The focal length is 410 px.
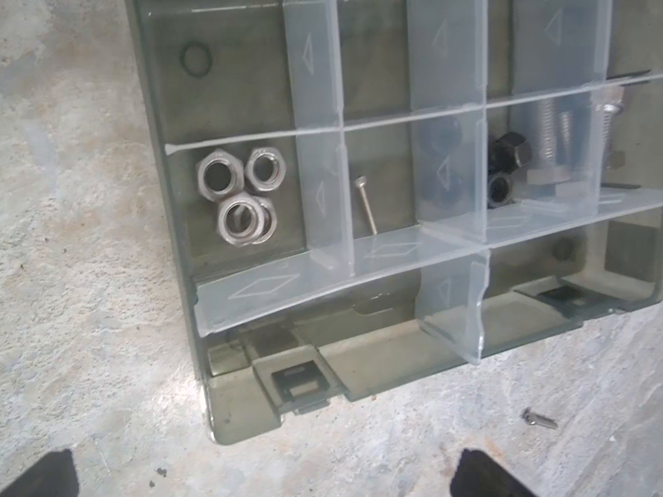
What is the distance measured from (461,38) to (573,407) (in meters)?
0.309

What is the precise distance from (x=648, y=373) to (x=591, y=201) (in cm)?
24.1

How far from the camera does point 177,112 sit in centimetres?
19.4

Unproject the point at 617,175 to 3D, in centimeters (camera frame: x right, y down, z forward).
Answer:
(18.6, -4.6, 30.4)

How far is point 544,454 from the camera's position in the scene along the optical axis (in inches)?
14.81

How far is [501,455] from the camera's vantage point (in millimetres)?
354

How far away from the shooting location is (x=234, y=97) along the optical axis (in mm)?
206

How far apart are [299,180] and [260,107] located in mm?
44

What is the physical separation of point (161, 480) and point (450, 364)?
17.8 cm

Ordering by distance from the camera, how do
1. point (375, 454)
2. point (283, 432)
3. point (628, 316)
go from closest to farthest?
point (283, 432), point (375, 454), point (628, 316)

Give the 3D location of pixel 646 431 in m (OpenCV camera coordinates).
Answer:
(0.283, 0.156, 0.430)

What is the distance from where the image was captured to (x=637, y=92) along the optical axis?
0.928 feet

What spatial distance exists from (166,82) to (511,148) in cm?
20.5

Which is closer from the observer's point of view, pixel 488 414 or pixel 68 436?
pixel 68 436

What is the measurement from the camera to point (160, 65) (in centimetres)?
18.6

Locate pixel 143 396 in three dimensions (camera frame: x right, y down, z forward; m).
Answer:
(-0.106, 0.078, 0.217)

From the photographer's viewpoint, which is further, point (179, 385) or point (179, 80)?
point (179, 385)

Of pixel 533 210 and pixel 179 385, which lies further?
pixel 533 210

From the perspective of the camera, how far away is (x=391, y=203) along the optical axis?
0.262 m

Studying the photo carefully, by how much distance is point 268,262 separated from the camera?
0.765ft

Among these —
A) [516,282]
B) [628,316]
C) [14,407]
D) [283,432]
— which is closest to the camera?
[14,407]

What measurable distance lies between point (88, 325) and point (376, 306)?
17.2 centimetres

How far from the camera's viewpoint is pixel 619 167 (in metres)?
0.303
